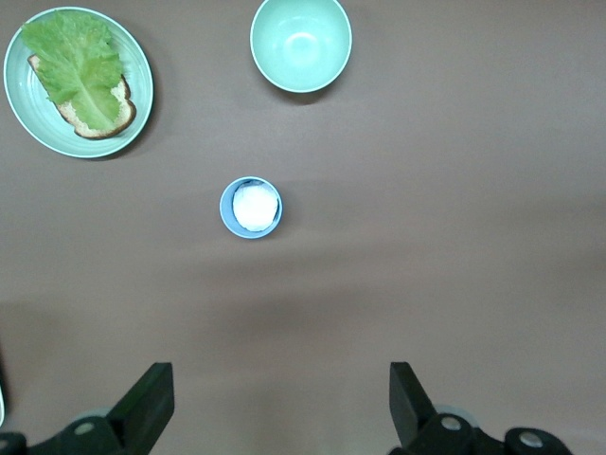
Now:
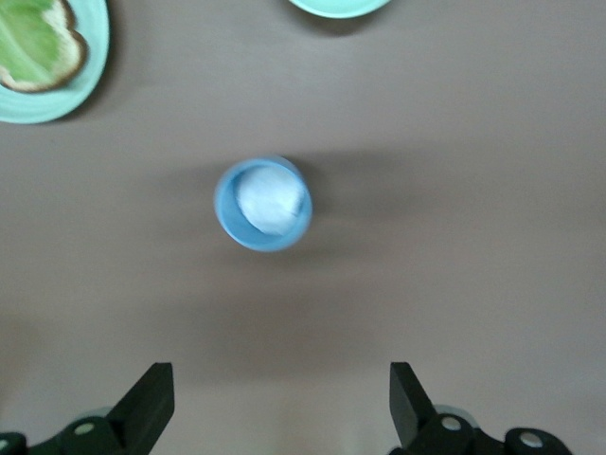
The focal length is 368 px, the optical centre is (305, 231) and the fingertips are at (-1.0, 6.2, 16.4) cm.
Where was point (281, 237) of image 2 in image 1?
[261, 232]
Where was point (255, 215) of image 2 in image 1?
[244, 219]
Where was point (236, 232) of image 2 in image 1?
[230, 227]
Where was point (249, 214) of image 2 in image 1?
[240, 217]
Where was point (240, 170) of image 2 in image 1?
[236, 186]
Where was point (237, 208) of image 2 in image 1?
[231, 213]
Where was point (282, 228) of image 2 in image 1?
[263, 229]
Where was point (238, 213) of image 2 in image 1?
[232, 216]
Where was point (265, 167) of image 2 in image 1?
[252, 185]
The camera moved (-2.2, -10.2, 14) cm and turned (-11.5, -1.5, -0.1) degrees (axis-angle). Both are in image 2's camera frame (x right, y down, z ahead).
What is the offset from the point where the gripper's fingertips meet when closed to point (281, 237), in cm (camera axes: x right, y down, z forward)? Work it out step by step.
Same point in image 1: (261, 232)
Lens distortion: small
With the camera's turn undone = (261, 232) rotated by (11.5, 1.5, 0.1) degrees = (270, 157)
Parallax in y = 157 - 237 = -80 px
Pixels from centre = 157 - 231 = -74 px
Depth = (focal length * move down - pixels from centre * move ahead) / parallax = (368 * (-10.2) - (-74) * 14) / (-80) = (-3753.6 - (-1036)) / (-80) = -2717.6 / (-80) = 34.0 cm
Right of the camera = (x - centre x) * depth / focal length = (281 - 305) * 34.0 / 368 = -2.2 cm
Down from the camera = (y - centre y) * depth / focal length = (237 - 231) * 34.0 / 368 = 0.6 cm
Offset = (right, down, depth) - fingertips = (-2.2, 0.6, 34.0) - (-1.0, 6.2, 16.4) = (-1.2, -5.6, 17.6) cm
Would closing now pinch that exact spot? no
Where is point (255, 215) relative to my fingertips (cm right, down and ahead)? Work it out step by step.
Same point in image 1: (244, 219)
Lens distortion: small
With the camera's turn undone = (244, 219) rotated by (11.5, 1.5, 0.1) degrees = (252, 144)
Parallax in y = 144 - 215 = -71 px
Pixels from centre = 144 - 231 = -87 px
Depth = (focal length * move down - pixels from centre * move ahead) / parallax = (368 * (-10.2) - (-87) * 14) / (-71) = (-3753.6 - (-1218)) / (-71) = -2535.6 / (-71) = 35.7 cm
Right of the camera = (x - centre x) * depth / focal length = (255 - 305) * 35.7 / 368 = -4.9 cm
Down from the camera = (y - centre y) * depth / focal length = (215 - 231) * 35.7 / 368 = -1.6 cm
Offset = (right, down, depth) - fingertips = (-4.9, -1.6, 35.7) - (-1.0, 6.2, 16.4) = (-3.9, -7.8, 19.3) cm
Would closing now pinch that exact spot? no
